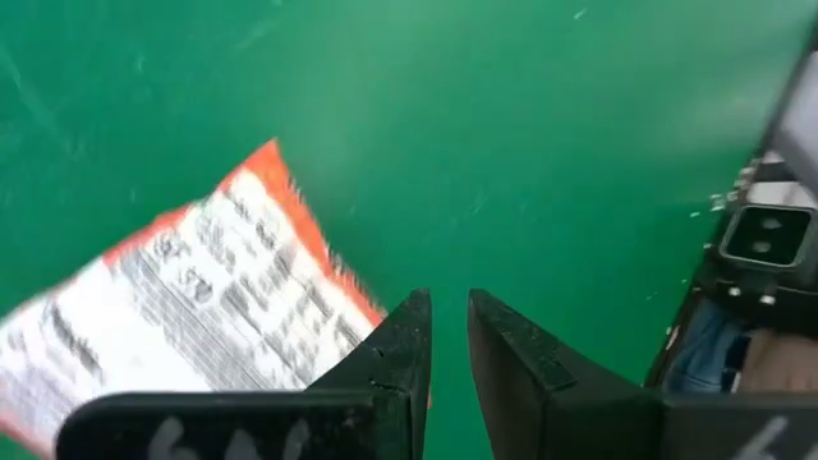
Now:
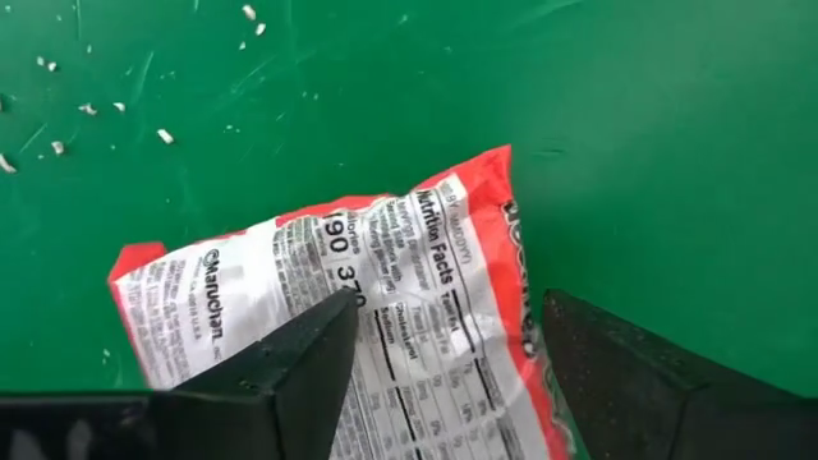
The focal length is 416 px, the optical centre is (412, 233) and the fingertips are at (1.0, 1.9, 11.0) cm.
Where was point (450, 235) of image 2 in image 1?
[260, 214]
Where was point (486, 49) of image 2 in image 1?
[219, 72]
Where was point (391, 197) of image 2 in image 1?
[199, 201]
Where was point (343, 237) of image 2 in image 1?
[172, 247]
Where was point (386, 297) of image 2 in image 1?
[229, 279]
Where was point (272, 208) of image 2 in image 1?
[88, 251]
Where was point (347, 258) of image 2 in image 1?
[184, 263]
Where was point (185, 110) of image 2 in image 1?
out of view
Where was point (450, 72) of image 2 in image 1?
[197, 95]
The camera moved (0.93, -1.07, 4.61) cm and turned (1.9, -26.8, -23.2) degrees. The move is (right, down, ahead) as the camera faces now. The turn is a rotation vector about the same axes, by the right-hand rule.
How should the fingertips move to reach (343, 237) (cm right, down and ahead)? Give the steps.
Match in image 1: (172, 247)
Lens distortion: small
Corrected for the turn = (172, 247) rotated by (-1.9, 26.8, 23.2) degrees = (394, 211)
Parallax in x = 394 - 343 = 51 px
Pixels from centre = 394 - 412 = -18 px
Depth = (focal length * move right - pixels from centre * move ahead) / parallax = (416 * 0.93 - (-18) * 4.61) / 51 = (386.88 - (-82.98)) / 51 = 469.86 / 51 = 9.2 cm
Right of the camera = (x - centre x) * depth / focal length = (343 - 412) * 9.2 / 416 = -1.5 cm
Down from the camera = (y - centre y) * depth / focal length = (237 - 233) * 9.2 / 416 = 0.1 cm
From the fingertips = (right, down, depth) - fingertips = (-1.5, 0.1, 9.2) - (1.0, 1.9, 11.0) = (-2.5, -1.8, -1.8) cm
Between the fingers? no
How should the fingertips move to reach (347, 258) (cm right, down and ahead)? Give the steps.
Match in image 1: (184, 263)
Lens distortion: small
Corrected for the turn = (184, 263) rotated by (-1.9, 26.8, 23.2) degrees = (397, 228)
Parallax in x = 397 - 347 = 50 px
Pixels from centre = 397 - 412 = -15 px
Depth = (focal length * move right - pixels from centre * move ahead) / parallax = (416 * 0.93 - (-15) * 4.61) / 50 = (386.88 - (-69.15)) / 50 = 456.03 / 50 = 9.1 cm
Right of the camera = (x - centre x) * depth / focal length = (347 - 412) * 9.1 / 416 = -1.4 cm
Down from the camera = (y - centre y) * depth / focal length = (258 - 233) * 9.1 / 416 = 0.5 cm
From the fingertips = (right, down, depth) - fingertips = (-1.4, 0.5, 9.1) - (1.0, 1.9, 11.0) = (-2.4, -1.4, -1.9) cm
Between the fingers? no
